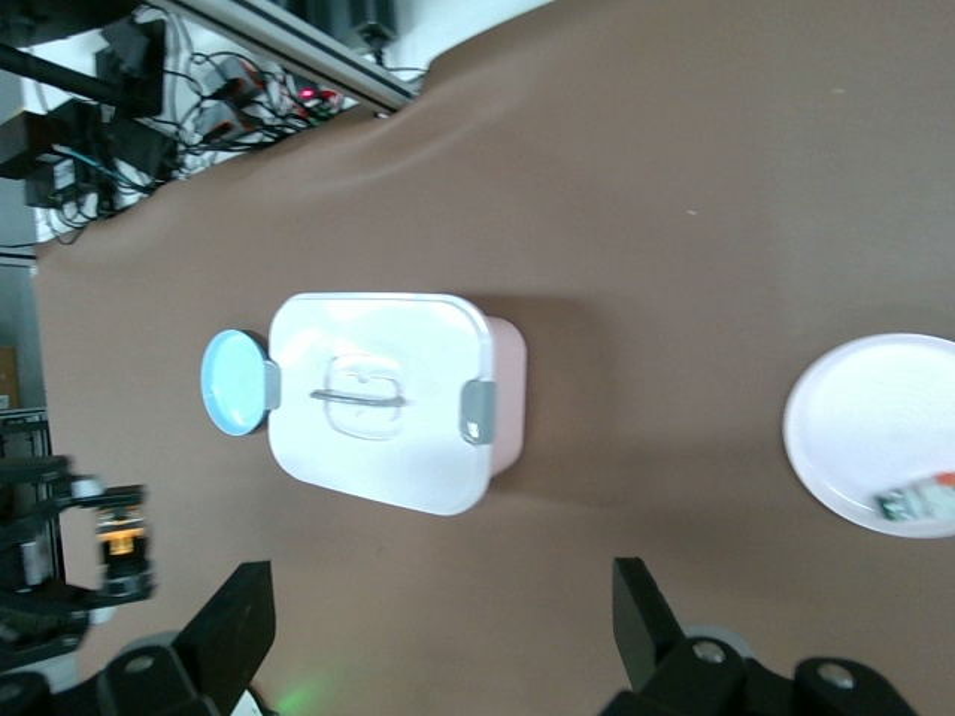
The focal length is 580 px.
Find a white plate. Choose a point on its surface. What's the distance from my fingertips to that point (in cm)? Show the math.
Where the fingertips would meet: pixel (443, 570), depth: about 16.4 cm
White plate: pixel (870, 410), depth: about 54.2 cm
Forward = object depth - fingertip depth = 54.2 - 16.4 = 37.8 cm
Right of the fingertips: about 38.0 cm
Down from the fingertips: about -1.2 cm
Distance = sqrt(forward^2 + right^2 + down^2) = sqrt(37.8^2 + 38.0^2 + (-1.2)^2) = 53.6 cm
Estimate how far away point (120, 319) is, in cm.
122.4
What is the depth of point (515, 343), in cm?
68.9
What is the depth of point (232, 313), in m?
1.029
